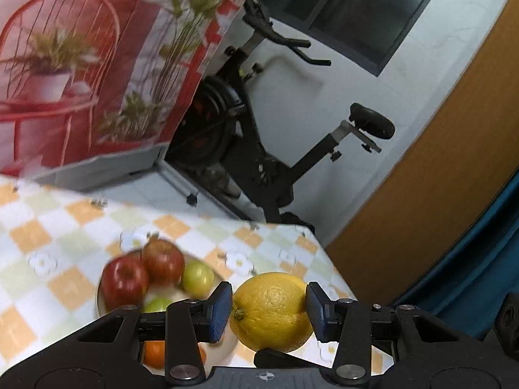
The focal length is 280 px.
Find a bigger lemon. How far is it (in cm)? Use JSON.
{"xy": [270, 317], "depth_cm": 14.9}
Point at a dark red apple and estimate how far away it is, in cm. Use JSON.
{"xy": [125, 279], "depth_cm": 28.3}
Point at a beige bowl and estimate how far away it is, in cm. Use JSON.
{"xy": [219, 353], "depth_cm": 32.6}
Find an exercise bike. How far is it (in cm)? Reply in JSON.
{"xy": [207, 140], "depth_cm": 132.2}
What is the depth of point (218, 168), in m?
1.54
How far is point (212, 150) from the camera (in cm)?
133.8
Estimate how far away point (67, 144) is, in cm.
74.4
